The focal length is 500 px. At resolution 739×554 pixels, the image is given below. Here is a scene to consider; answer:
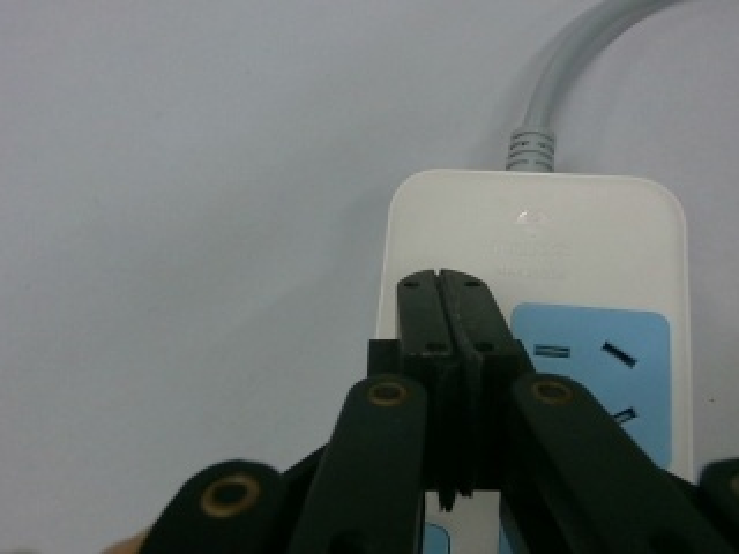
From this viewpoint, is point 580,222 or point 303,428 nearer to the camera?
point 580,222

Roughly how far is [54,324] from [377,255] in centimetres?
11.0

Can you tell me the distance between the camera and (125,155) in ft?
0.594

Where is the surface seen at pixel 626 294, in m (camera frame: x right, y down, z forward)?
(0.058, 0.004, 0.110)

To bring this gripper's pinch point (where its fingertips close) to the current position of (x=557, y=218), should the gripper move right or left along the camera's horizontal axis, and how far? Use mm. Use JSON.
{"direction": "right", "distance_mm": 29}

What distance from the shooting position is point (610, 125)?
0.494ft

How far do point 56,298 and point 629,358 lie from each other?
0.174m

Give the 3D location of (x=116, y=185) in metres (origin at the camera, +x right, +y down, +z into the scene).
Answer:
(-0.088, -0.032, 0.179)

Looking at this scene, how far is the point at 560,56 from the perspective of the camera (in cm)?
15.7

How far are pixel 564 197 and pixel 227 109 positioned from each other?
12.0 centimetres

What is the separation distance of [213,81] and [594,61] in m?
0.130

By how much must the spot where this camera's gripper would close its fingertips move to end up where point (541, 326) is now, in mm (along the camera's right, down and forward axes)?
(23, 4, -1)

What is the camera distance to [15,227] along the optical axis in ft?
0.599

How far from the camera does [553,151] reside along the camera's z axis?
132 millimetres

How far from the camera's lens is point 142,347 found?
0.162 metres

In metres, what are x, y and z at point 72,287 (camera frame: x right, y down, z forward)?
(-0.099, 0.003, 0.172)

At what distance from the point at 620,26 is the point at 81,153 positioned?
19.0cm

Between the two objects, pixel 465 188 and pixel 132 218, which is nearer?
pixel 465 188

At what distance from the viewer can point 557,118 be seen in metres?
0.154

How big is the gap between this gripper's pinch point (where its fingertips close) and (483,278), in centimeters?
1.4

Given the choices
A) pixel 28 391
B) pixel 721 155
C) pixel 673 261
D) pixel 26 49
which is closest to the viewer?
pixel 673 261

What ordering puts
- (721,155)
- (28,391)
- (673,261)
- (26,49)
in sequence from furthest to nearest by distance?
(26,49), (28,391), (721,155), (673,261)

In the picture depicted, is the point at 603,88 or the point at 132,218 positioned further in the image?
the point at 132,218

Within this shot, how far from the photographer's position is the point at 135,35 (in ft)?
0.637

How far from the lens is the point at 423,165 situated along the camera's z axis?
0.521 feet

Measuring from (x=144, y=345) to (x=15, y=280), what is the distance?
2.21 inches

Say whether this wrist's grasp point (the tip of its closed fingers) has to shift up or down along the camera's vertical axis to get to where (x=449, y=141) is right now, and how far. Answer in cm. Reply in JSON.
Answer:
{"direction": "up", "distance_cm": 5.1}
